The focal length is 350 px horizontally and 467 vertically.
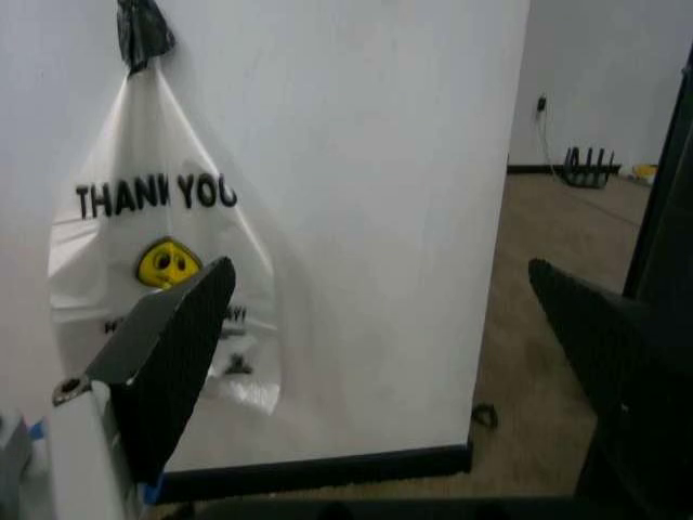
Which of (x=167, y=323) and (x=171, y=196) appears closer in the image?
(x=167, y=323)

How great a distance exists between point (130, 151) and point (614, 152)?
3.351 meters

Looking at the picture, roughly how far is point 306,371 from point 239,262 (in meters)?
0.197

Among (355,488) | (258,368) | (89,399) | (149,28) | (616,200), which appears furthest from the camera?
(616,200)

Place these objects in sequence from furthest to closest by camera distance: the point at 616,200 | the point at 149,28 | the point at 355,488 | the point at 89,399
the point at 616,200
the point at 355,488
the point at 149,28
the point at 89,399

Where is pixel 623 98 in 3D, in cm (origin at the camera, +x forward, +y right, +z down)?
(262.9, 210.5, -91.8)

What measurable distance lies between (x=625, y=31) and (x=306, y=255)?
10.232ft

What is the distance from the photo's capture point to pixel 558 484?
698mm

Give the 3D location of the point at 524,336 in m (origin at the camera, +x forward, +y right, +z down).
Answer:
(1.099, 0.567, 0.178)

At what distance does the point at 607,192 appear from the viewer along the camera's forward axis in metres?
2.535

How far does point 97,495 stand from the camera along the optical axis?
5.3 cm

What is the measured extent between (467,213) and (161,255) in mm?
462

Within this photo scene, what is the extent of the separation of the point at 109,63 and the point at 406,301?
48.6cm

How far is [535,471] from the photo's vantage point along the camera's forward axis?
72.1 centimetres

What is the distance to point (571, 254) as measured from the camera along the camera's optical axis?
1629 mm

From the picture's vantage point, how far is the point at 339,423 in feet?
2.099

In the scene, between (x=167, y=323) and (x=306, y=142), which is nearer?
(x=167, y=323)

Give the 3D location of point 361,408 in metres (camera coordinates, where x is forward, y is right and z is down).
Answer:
(0.637, 0.031, 0.201)

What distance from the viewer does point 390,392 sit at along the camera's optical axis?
634 millimetres

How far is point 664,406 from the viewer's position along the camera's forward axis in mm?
72

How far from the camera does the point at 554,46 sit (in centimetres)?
249.8

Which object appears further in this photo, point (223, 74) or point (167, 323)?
point (223, 74)

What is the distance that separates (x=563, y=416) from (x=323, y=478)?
0.598 meters
